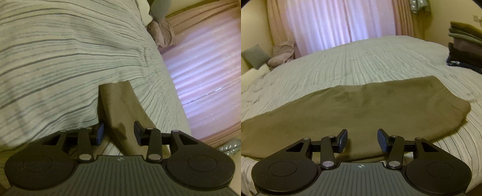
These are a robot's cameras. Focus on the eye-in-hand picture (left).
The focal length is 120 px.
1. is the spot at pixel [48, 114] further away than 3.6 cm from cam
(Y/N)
Y
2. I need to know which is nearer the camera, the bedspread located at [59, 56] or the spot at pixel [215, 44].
the bedspread located at [59, 56]
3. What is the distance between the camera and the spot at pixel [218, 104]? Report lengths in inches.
about 58.2 in
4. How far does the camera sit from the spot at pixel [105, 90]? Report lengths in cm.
about 15.2 cm
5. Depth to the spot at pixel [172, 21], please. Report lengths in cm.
about 140.8 cm
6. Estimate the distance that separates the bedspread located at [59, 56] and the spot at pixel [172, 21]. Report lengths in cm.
about 191.6 cm
